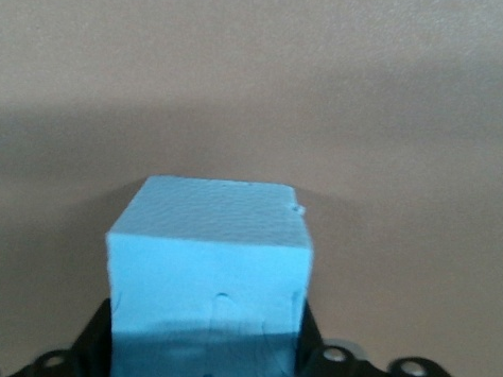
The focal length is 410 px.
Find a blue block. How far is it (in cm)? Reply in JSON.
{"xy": [210, 257], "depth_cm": 11.7}
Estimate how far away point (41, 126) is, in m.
0.16
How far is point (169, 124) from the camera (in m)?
0.16
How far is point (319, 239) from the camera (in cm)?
17.3
